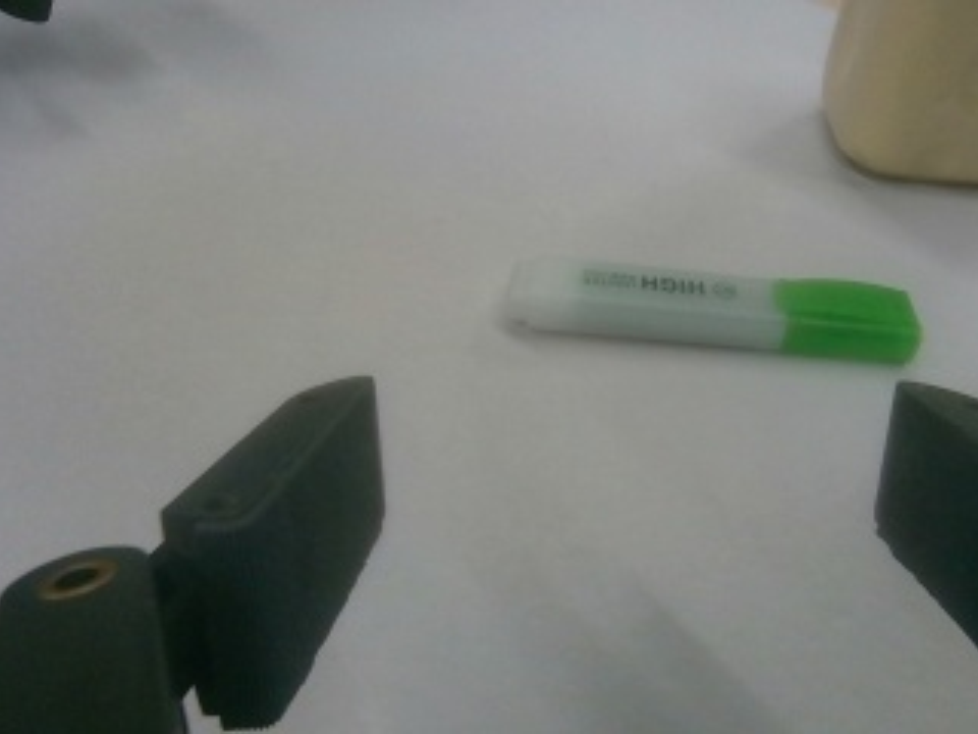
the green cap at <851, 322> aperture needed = 0.9 in
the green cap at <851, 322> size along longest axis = 1.5 in
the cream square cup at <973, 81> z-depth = 9.1 in
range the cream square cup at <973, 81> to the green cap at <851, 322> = 4.5 in
